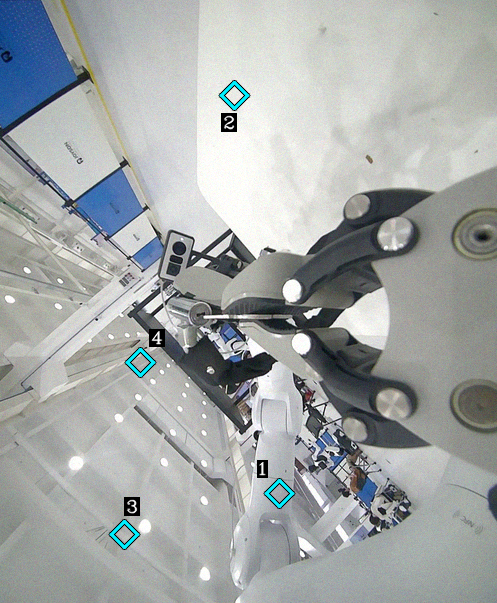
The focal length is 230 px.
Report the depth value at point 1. 0.43 metres
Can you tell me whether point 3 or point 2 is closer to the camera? point 2
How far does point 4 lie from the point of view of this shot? 6.51 metres
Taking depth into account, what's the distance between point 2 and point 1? 0.71 metres
